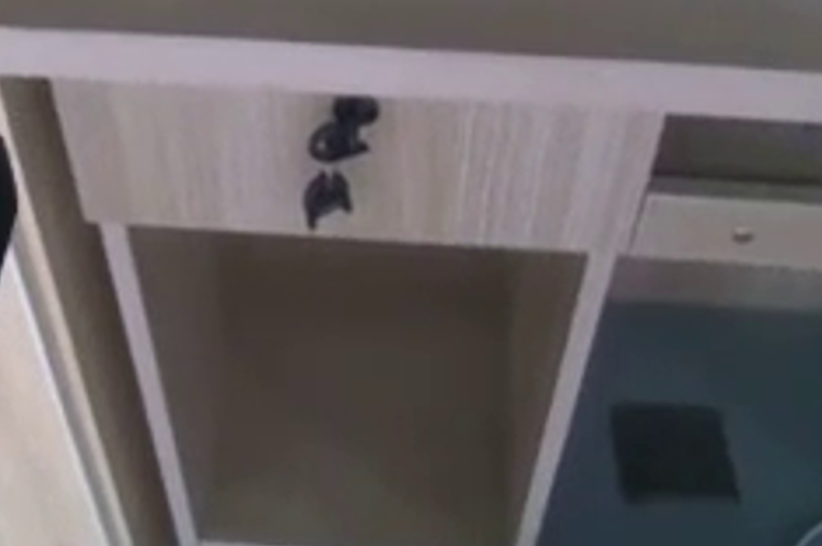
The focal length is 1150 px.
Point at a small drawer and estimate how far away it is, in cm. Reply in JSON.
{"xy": [494, 176], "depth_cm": 57.6}
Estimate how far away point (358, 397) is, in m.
1.06
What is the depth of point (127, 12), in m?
0.52
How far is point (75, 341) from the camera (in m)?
0.71
